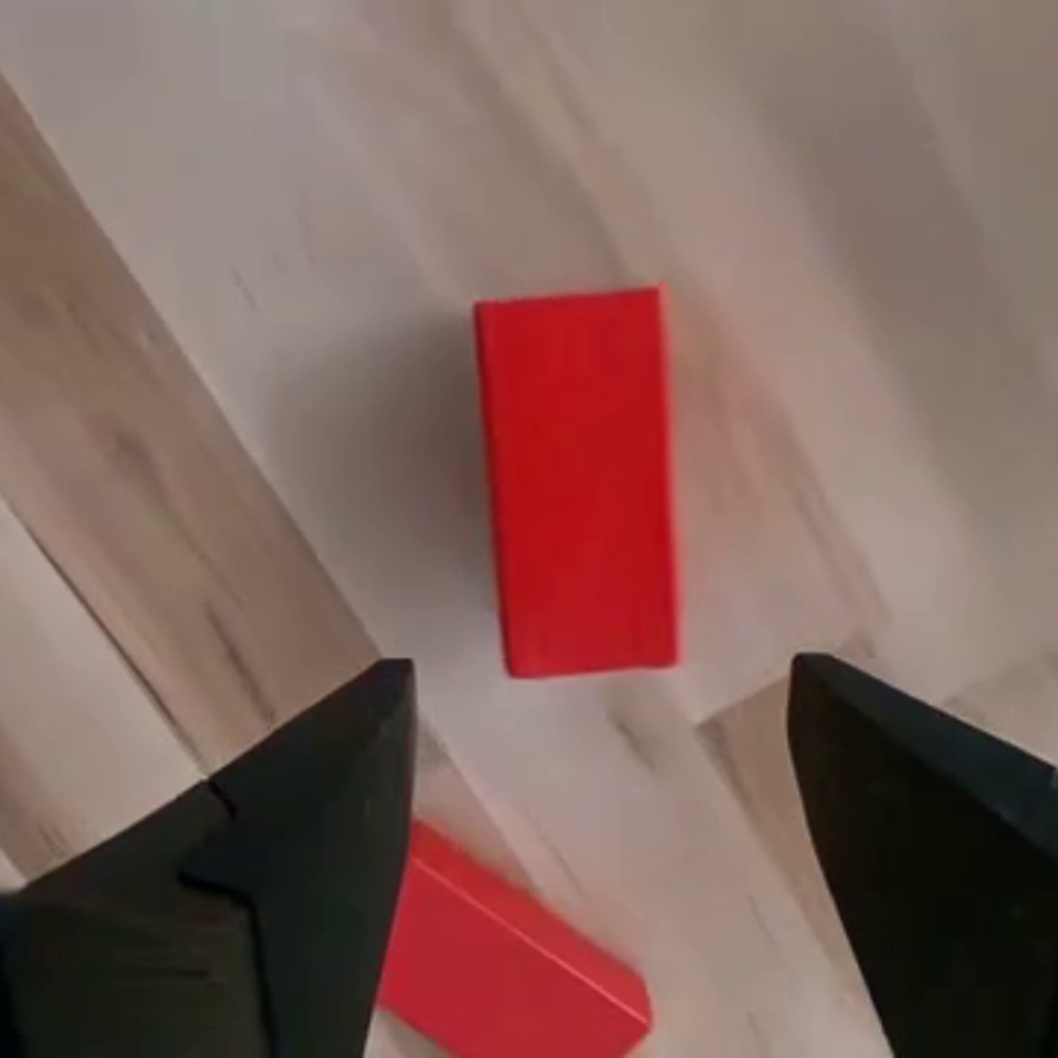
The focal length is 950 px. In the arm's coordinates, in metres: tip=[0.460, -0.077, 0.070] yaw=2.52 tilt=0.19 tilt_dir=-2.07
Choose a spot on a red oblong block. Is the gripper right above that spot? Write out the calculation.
Red oblong block: at (574, 480)
Spot straight below the gripper: (598, 604)
Error right in the picture ≈ -0.004 m
Error up in the picture ≈ 0.019 m
Picture right, in the arm's axes = (cos(yaw), sin(yaw)) = (cos(2.52), sin(2.52)) = (-0.813, 0.582)
Picture up, in the arm's axes = (-sin(yaw), cos(yaw)) = (-0.582, -0.813)
Move = error right · picture right + error up · picture up = -0.004 · (-0.813, 0.582) + 0.019 · (-0.582, -0.813) = (-0.008, -0.018) m
Target = tip + move = (0.460, -0.077) + (-0.008, -0.018) = (0.452, -0.095) m
Length of the move = √((-0.008)² + (-0.018)²) = 0.01970 m
Lined up (within 0.02 m)? 0.01970 < 0.02, so yes
